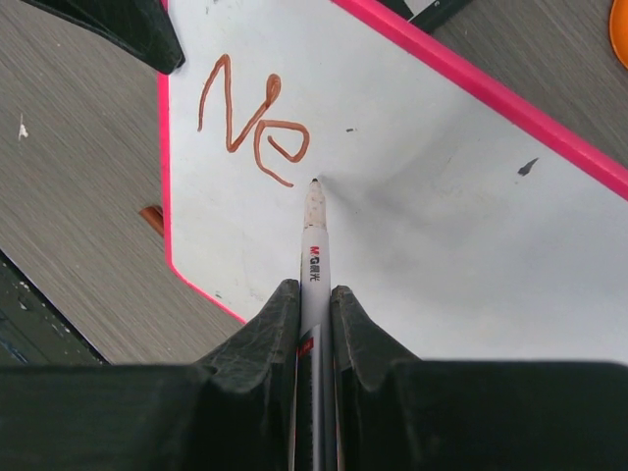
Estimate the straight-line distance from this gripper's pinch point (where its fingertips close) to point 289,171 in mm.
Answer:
67

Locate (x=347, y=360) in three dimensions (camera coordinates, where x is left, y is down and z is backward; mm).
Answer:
(-6, 24, -80)

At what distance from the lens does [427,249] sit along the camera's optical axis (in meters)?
0.18

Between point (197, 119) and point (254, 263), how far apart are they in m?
0.11

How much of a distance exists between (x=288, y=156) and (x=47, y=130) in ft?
1.00

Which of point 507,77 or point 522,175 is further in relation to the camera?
point 507,77

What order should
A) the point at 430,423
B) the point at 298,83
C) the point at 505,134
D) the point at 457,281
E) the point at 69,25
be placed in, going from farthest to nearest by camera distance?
the point at 69,25 → the point at 457,281 → the point at 298,83 → the point at 505,134 → the point at 430,423

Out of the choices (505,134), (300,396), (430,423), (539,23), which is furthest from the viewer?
(539,23)

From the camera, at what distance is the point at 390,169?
161 mm

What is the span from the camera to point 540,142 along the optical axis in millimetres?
123

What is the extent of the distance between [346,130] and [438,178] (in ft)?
0.12

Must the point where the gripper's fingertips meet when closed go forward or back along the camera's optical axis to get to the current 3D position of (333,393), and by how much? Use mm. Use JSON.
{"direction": "back", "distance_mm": 48}

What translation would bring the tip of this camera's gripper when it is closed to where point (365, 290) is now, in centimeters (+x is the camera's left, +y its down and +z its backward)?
(-2.8, 1.1, -8.4)

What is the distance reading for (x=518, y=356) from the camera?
0.21m

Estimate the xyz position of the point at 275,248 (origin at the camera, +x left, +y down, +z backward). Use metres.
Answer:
(0.023, 0.008, -0.254)

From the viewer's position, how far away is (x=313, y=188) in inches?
6.80

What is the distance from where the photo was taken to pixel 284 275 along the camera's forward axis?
27.3 centimetres

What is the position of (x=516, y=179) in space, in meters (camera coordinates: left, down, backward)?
(-0.066, -0.018, -0.137)

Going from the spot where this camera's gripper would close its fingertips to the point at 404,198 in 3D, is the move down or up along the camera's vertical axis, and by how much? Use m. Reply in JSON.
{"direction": "up", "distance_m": 0.035}

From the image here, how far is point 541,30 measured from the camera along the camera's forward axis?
32.7 centimetres

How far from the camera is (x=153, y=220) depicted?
37.8 cm

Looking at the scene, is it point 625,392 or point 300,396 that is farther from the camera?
point 300,396

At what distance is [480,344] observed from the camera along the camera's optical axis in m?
0.21

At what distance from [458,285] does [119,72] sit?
33.4 centimetres

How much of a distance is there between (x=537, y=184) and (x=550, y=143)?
0.65 inches

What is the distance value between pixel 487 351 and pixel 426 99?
0.14m

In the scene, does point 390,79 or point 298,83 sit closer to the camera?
point 390,79
